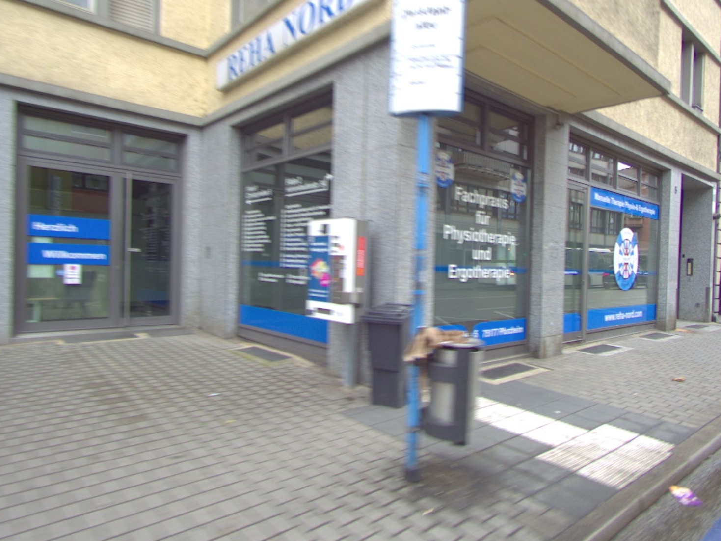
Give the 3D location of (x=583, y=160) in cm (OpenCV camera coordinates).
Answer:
(373, -177, 825)

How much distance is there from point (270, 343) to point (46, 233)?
3807 mm

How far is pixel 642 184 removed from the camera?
9.85 metres

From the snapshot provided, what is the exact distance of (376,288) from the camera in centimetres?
528

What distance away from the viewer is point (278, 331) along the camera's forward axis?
23.5 ft

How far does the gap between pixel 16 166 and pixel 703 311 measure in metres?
15.4

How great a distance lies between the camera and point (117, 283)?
26.3 feet

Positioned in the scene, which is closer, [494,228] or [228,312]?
[494,228]

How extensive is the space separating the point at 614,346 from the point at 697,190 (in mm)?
7478

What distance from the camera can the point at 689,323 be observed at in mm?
12125

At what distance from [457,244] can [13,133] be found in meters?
6.54

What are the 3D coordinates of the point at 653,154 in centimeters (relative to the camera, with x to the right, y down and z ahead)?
(574, -219, 969)

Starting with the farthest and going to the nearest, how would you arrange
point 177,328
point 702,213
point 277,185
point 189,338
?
point 702,213 > point 277,185 > point 177,328 > point 189,338

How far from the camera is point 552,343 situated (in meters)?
7.22

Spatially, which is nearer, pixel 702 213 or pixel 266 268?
pixel 266 268

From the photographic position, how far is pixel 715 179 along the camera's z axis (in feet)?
41.5

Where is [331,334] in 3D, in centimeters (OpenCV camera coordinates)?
(-36, 74, 588)

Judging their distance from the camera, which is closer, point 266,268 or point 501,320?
point 501,320

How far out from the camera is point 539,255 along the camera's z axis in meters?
7.10

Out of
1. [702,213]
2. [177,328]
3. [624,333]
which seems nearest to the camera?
[177,328]

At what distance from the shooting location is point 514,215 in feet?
24.2

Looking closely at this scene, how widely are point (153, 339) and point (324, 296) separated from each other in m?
3.92

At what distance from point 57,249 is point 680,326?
12404 mm
